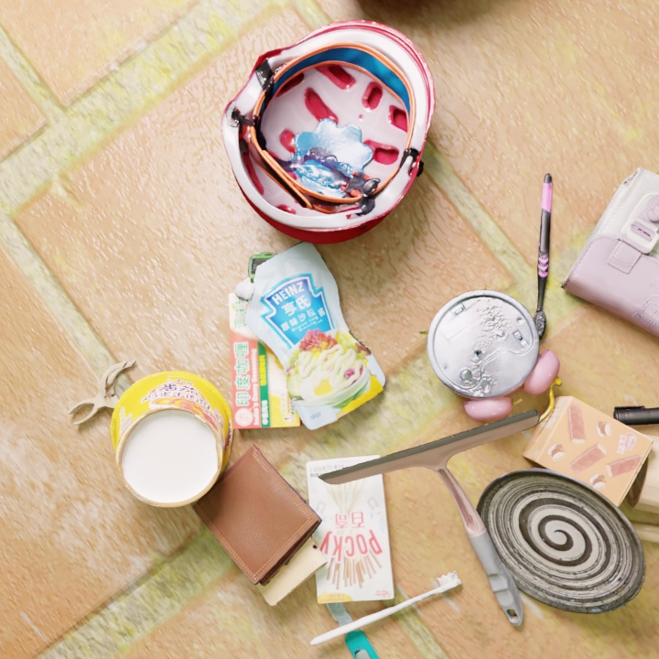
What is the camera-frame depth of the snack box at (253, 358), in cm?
95.8
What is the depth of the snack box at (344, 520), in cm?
93.5
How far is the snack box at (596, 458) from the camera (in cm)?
88.1
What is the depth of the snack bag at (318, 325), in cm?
92.8
